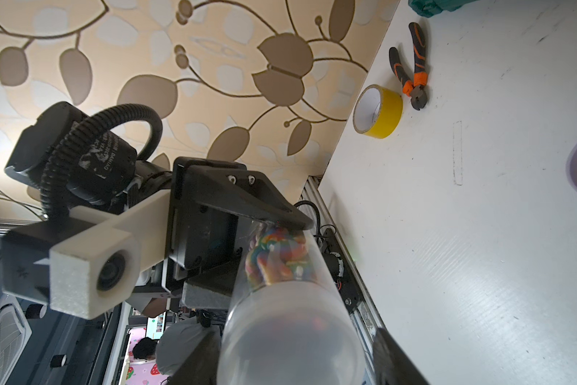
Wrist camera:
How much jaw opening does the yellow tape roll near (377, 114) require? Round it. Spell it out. ten centimetres
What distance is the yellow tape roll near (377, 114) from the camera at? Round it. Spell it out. forty-nine centimetres
